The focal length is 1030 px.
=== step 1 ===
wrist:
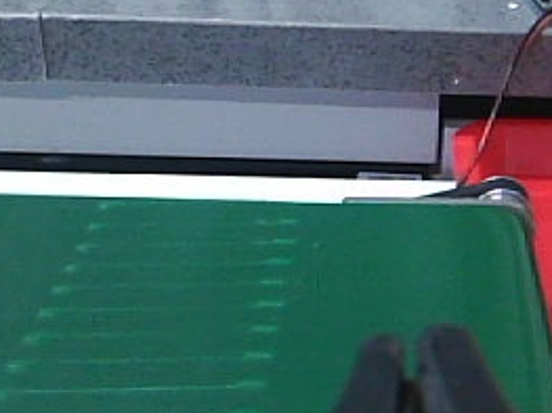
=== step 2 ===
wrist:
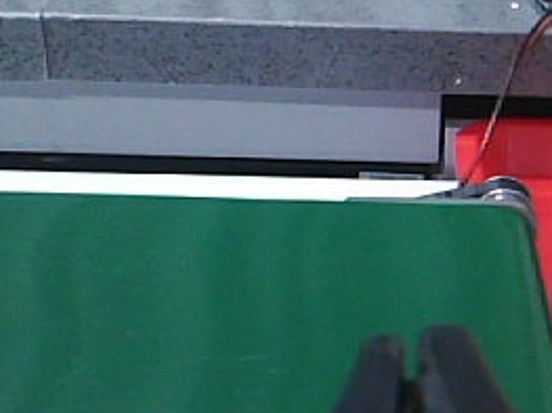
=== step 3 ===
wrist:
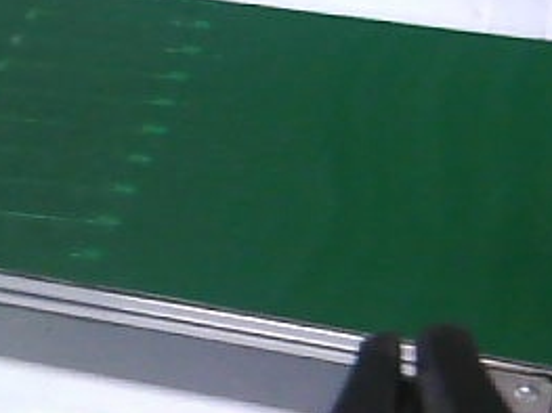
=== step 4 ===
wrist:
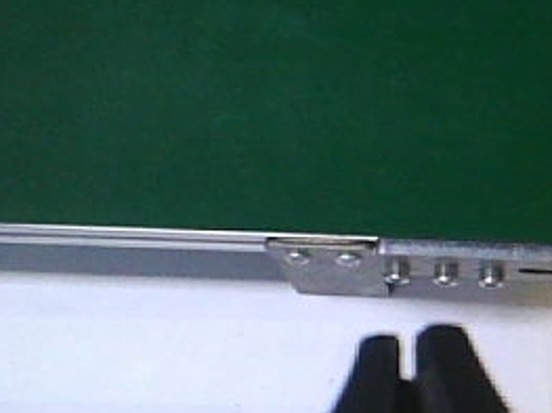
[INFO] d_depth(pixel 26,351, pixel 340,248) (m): 0.079
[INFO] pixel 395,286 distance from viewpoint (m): 0.334
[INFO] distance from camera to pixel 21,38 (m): 0.341
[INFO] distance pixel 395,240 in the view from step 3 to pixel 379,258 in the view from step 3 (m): 0.010
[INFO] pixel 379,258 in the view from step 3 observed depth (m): 0.363
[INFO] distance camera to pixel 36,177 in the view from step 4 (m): 0.326
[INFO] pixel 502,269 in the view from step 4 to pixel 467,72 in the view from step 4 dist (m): 0.062
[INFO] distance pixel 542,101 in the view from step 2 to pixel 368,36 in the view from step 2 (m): 0.108
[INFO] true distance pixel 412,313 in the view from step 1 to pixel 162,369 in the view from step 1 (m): 0.085
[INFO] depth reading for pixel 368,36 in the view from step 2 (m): 0.555
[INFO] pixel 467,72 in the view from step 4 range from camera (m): 0.314
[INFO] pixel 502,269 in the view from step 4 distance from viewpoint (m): 0.304
